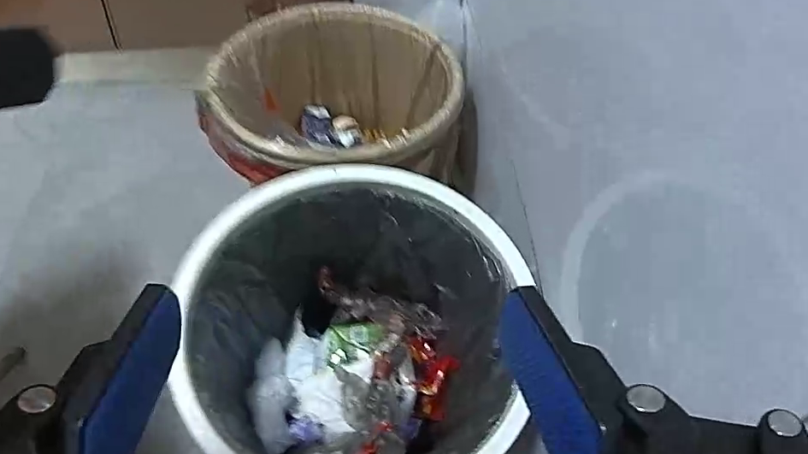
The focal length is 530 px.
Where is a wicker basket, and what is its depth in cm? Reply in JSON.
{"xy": [427, 58], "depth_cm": 60.3}
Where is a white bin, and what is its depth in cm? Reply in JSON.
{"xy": [214, 238], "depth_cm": 35.3}
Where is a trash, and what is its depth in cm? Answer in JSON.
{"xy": [350, 383], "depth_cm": 36.4}
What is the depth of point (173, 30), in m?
0.896
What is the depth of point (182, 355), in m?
0.301
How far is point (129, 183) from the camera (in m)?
0.811
